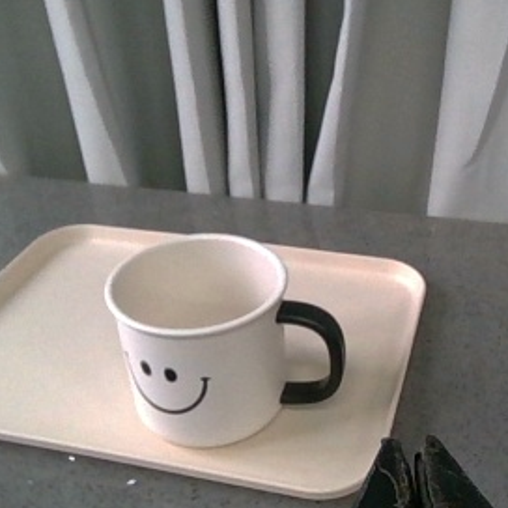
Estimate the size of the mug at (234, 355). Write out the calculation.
Actual size ≈ 11.4 cm
Opposite edges: (194, 236), (259, 429)
Size in pixels = √((259 − 194)² + (429 − 236)²) = 204 px
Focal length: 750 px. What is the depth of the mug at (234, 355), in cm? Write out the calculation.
Distance from the camera = focal length × actual size ÷ size in pixels = 750 × 11.4 ÷ 204 = 41.9 cm
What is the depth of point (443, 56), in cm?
57.2
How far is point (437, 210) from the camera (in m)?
0.631
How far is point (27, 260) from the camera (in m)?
0.555
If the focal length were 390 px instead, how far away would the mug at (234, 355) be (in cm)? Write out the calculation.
Distance from the camera = focal length × actual size ÷ size in pixels = 390 × 11.4 ÷ 204 = 21.8 cm
